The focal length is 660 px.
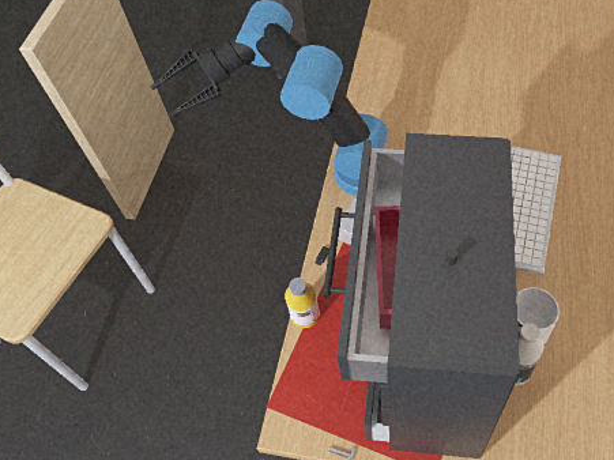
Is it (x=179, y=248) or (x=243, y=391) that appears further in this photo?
(x=179, y=248)

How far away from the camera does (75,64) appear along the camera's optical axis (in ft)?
6.749

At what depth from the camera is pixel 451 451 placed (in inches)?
43.88

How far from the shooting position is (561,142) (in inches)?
57.10

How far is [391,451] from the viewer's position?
1160mm

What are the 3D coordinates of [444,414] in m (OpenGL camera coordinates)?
(0.195, -0.260, -0.943)

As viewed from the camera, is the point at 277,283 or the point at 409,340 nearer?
the point at 409,340

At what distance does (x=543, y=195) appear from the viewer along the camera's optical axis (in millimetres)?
1364

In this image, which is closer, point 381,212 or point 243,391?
point 381,212

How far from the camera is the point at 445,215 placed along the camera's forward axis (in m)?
0.899

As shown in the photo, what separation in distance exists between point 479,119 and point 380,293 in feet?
2.491

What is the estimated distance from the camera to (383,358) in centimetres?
83.5

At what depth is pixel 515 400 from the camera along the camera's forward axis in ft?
3.860

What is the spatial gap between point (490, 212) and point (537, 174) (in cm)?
56.8

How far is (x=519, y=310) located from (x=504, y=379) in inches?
19.57

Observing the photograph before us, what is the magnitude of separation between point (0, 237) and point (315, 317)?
123.3cm

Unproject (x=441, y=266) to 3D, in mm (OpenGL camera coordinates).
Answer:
(177, -48, -861)

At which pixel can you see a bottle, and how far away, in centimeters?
(302,304), 121.3 centimeters
